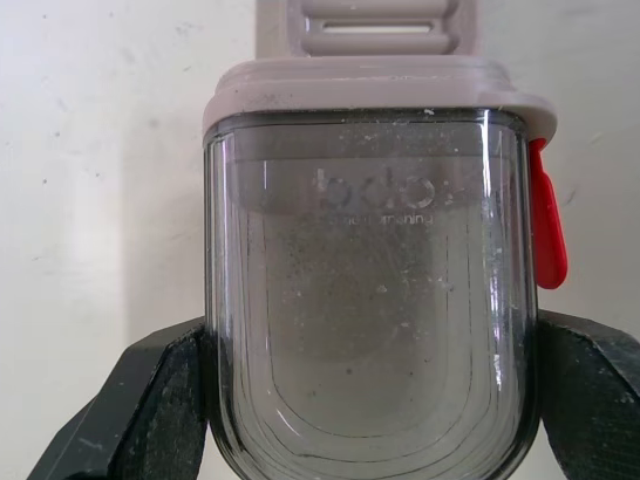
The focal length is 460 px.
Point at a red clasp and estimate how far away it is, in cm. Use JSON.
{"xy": [546, 216], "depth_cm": 9.5}
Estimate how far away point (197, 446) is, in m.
0.091
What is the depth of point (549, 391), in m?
0.089
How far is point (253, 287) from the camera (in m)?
0.088
